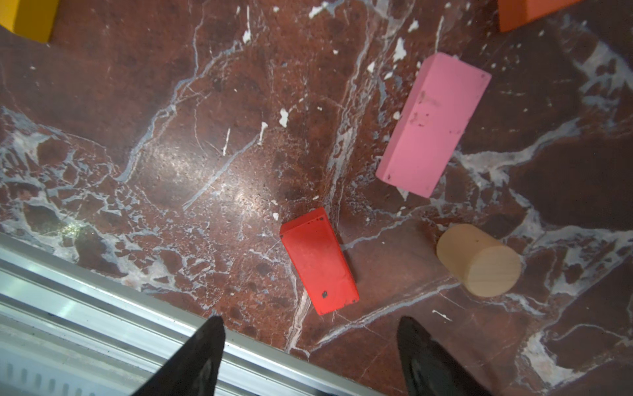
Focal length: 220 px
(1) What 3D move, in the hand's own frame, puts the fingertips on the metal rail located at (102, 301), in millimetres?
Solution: The gripper should go 151 mm left, 50 mm down and 56 mm forward.
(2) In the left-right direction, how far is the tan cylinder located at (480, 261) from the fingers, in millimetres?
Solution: About 91 mm right, I think.
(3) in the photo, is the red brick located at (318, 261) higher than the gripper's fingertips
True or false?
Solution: True.
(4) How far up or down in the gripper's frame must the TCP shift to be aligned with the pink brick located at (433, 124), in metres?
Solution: The up/down move of the end effector in its own frame that lines it up with the pink brick located at (433, 124) is 0.069 m up.
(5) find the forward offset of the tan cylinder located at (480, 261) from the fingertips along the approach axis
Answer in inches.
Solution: Still 1.1 in.
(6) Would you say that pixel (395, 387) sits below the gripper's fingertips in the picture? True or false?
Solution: True.
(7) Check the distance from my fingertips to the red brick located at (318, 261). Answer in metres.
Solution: 0.044 m.
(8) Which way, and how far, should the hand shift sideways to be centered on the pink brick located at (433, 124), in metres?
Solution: Maybe 0.063 m right.
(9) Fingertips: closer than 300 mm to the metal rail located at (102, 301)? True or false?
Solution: True
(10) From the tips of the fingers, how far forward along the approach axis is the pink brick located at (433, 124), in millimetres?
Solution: Roughly 52 mm ahead of the tips.
